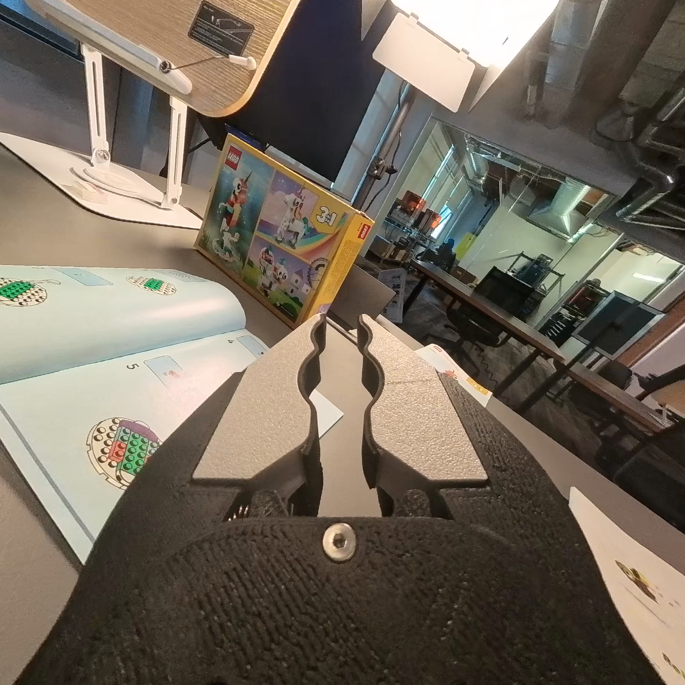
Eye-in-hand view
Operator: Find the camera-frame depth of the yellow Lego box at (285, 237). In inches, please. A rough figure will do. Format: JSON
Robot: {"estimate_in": 12}
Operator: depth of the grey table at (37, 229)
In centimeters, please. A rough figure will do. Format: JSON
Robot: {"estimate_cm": 25}
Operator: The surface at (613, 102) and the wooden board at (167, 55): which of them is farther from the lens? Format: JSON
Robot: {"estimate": "surface at (613, 102)"}
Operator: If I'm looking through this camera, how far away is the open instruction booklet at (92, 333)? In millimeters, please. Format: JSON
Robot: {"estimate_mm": 173}
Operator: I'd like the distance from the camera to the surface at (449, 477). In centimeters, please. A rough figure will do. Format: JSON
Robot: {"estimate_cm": 6}
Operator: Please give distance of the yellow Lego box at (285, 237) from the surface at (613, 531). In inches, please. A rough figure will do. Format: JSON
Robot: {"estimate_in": 18}
